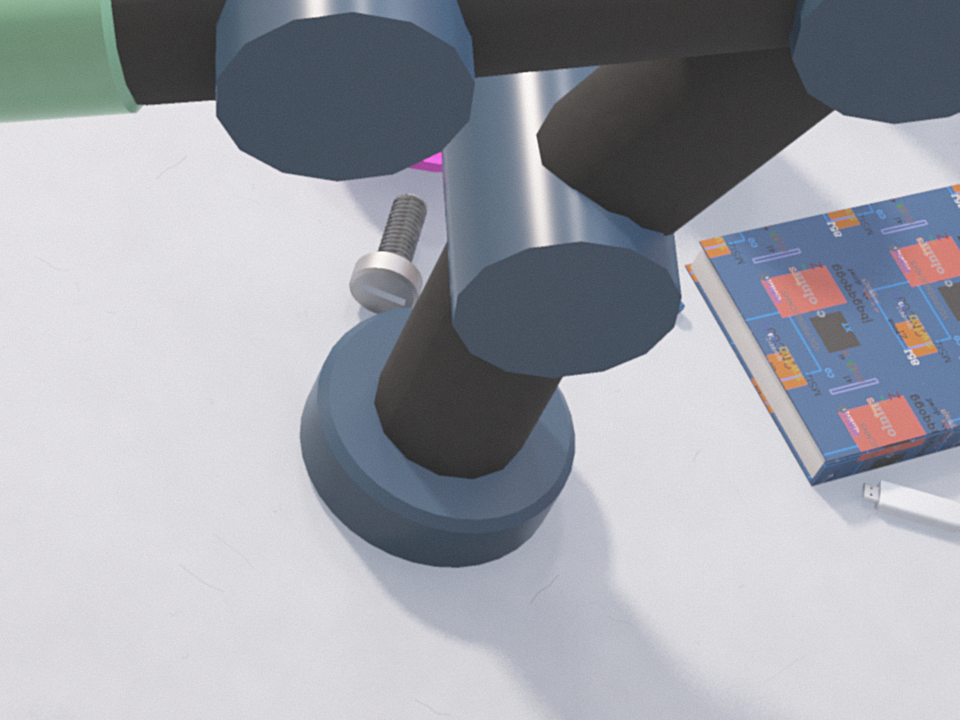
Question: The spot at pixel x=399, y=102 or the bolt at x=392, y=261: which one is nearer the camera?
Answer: The spot at pixel x=399, y=102.

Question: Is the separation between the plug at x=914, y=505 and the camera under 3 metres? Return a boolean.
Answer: True

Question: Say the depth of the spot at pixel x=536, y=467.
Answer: 1.29 metres.

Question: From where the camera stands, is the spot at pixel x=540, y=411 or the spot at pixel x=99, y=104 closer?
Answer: The spot at pixel x=99, y=104.

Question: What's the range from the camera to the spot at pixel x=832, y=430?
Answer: 1.37 metres.

